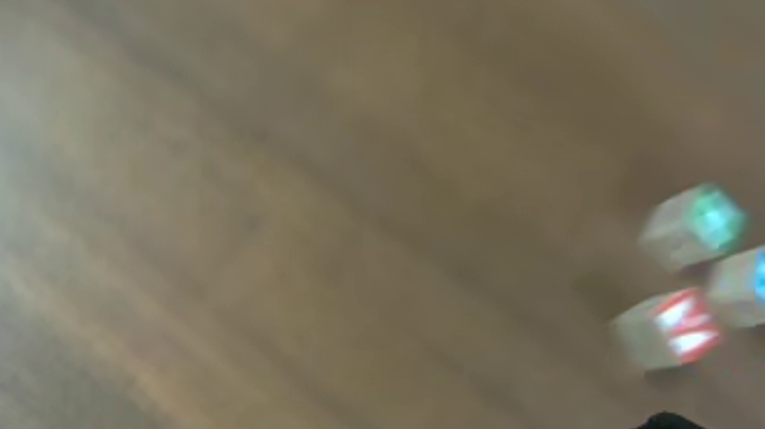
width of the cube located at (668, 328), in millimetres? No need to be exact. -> I'd estimate 44 millimeters.
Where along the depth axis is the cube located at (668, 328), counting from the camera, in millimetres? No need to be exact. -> Its depth is about 374 millimeters.
